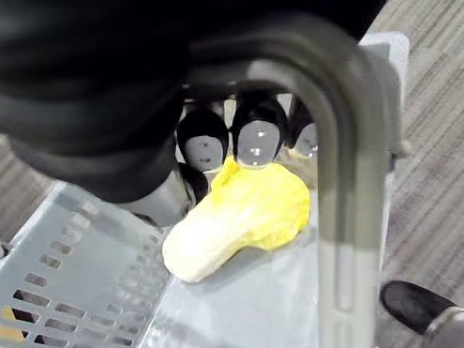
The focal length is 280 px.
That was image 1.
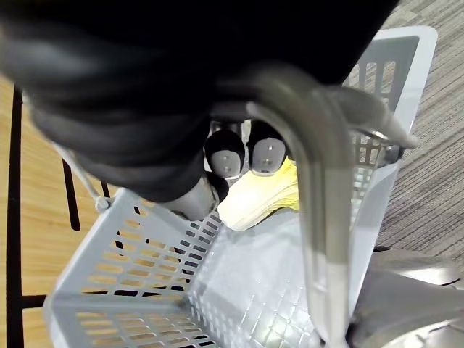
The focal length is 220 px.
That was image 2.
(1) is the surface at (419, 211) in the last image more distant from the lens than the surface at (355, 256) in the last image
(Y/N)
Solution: Y.
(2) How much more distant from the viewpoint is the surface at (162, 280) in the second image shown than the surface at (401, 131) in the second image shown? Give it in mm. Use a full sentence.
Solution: The front-to-back separation from the surface at (401, 131) in the second image shown back to the surface at (162, 280) in the second image shown is 211 millimetres.
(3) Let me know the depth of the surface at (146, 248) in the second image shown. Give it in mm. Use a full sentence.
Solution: The z-distance from the camera to the surface at (146, 248) in the second image shown is 284 millimetres.
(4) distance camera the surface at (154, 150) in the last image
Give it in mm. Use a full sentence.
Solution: The camera sees the surface at (154, 150) in the last image at a depth of 58 millimetres.
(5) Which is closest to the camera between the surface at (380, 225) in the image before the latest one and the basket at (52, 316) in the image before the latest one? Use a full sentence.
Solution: Between the surface at (380, 225) in the image before the latest one and the basket at (52, 316) in the image before the latest one, the one that comes first in depth is the surface at (380, 225) in the image before the latest one.
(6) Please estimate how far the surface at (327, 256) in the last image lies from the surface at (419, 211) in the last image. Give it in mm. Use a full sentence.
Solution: The distance separating the surface at (327, 256) in the last image and the surface at (419, 211) in the last image is roughly 595 millimetres.
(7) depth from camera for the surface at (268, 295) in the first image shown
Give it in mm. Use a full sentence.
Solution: The surface at (268, 295) in the first image shown is at a depth of 287 millimetres.
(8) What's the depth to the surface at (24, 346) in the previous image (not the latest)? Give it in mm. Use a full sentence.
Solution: The distance from the camera to the surface at (24, 346) in the previous image (not the latest) comes out to 202 millimetres.
